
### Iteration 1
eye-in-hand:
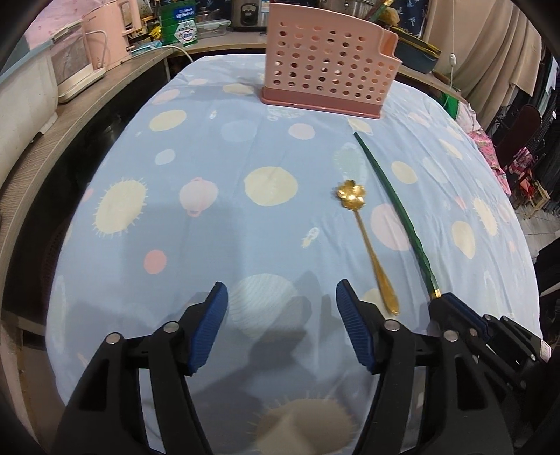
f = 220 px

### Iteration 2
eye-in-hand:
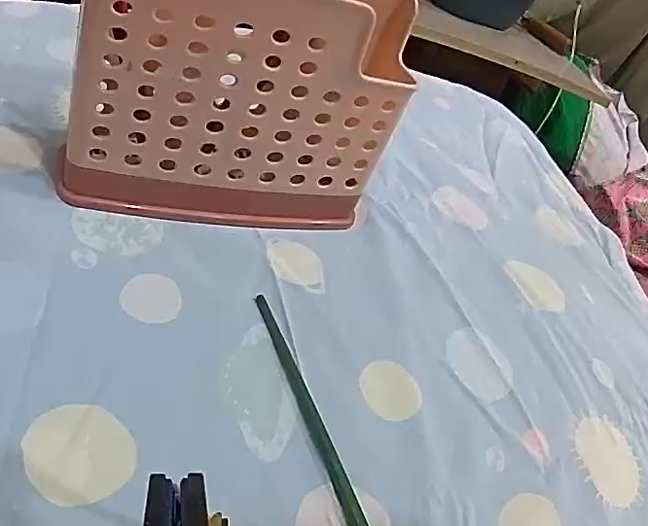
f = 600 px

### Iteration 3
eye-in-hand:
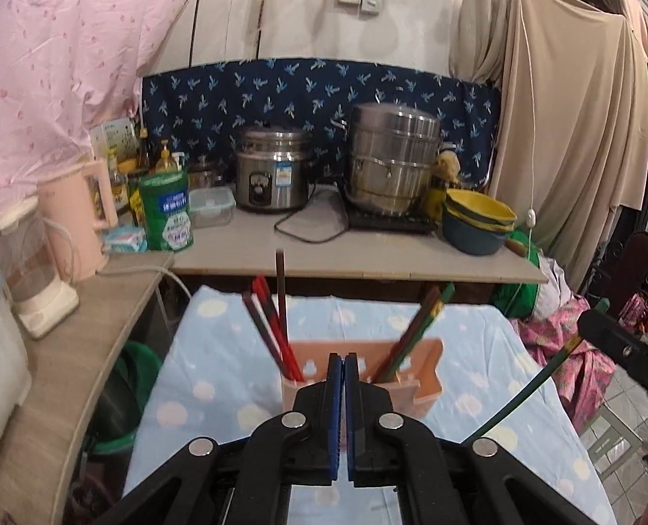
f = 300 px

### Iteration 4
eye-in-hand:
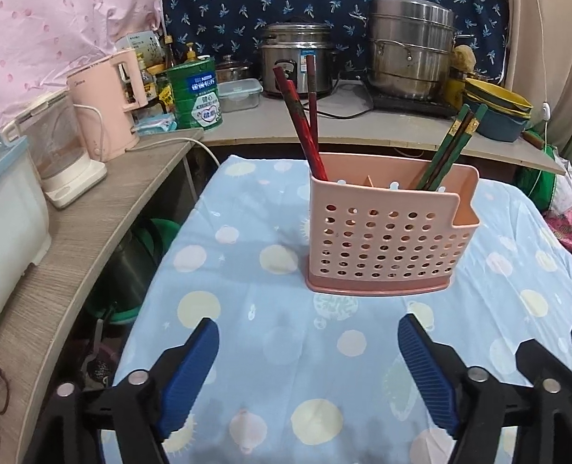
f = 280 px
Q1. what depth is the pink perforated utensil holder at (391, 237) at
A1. Looks like 10.1 inches.

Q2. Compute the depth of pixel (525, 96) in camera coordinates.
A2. It's roughly 29.1 inches from the lens.

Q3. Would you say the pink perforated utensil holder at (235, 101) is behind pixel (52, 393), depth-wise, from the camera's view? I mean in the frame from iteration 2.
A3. yes

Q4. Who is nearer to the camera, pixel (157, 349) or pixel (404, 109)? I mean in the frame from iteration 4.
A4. I'd say pixel (157, 349).

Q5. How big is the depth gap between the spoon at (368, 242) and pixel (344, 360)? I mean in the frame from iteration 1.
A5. I'd say 1.8 inches.

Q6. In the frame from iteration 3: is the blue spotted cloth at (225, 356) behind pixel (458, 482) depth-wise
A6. yes

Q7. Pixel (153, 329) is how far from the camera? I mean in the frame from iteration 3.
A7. Roughly 26.8 inches.

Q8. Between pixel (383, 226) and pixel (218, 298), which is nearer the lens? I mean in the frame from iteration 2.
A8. Pixel (218, 298) is nearer.

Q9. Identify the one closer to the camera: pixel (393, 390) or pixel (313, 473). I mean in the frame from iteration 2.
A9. Pixel (313, 473), by the look of it.

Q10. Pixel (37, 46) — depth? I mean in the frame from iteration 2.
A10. I'd estimate 16.6 inches.

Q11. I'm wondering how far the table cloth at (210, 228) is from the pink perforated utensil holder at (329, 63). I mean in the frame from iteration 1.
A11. 9.3 inches or so.

